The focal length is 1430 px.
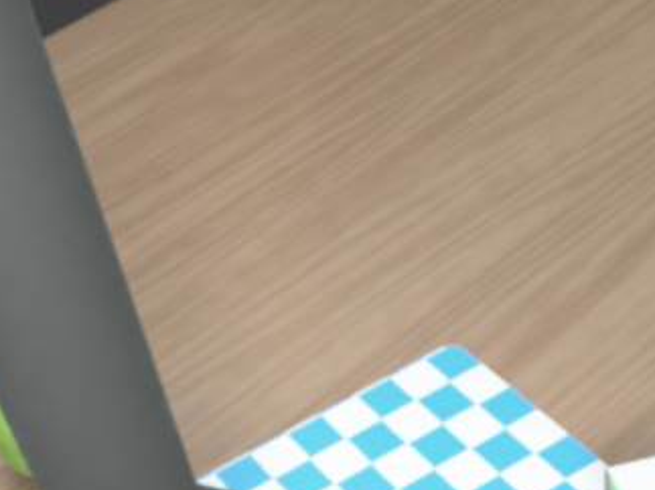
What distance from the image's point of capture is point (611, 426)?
76.1 cm

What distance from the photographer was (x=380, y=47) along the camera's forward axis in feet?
3.568

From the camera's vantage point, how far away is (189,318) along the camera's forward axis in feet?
2.824

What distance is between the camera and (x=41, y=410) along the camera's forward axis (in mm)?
402

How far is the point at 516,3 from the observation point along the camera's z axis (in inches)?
44.01
